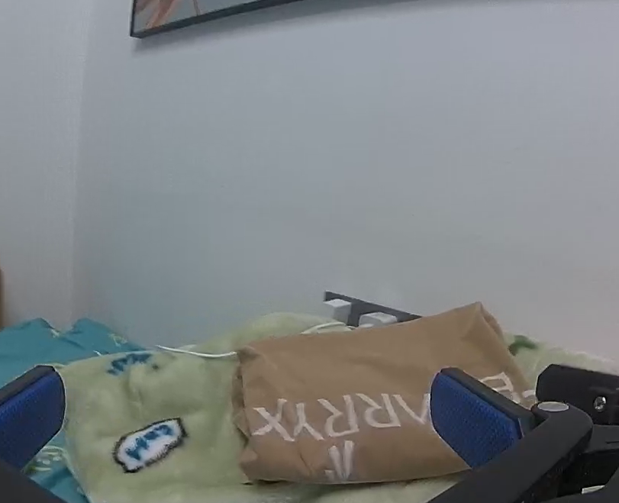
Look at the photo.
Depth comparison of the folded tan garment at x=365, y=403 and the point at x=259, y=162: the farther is the point at x=259, y=162.
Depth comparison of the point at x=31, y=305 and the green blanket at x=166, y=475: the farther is the point at x=31, y=305.
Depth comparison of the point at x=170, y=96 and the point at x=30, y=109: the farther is the point at x=30, y=109.
